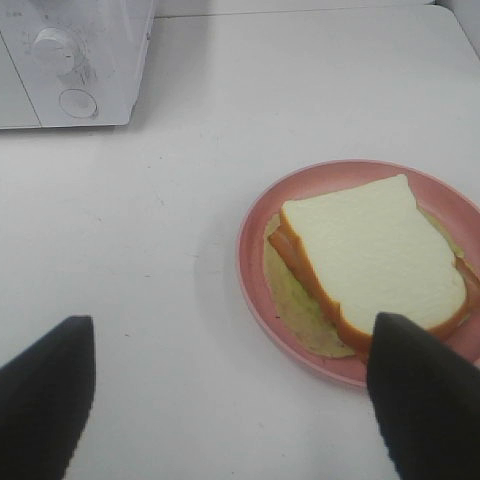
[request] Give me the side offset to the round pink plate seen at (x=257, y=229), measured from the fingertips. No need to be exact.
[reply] 3 centimetres to the right or so.
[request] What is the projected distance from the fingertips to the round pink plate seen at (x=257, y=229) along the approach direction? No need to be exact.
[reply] 29 centimetres.
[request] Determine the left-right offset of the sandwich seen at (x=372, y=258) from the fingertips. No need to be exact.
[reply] Looks like 11 centimetres to the right.
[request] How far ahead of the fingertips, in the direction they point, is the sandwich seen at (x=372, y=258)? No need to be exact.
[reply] 22 centimetres more.
